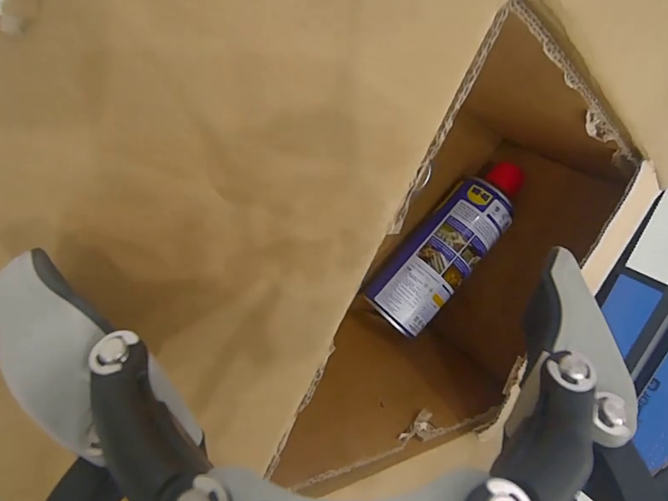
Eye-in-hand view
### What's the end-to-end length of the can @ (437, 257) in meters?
around 0.205 m

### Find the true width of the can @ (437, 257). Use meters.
Approximately 0.065 m.

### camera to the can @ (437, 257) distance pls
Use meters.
It's roughly 0.391 m from the lens.

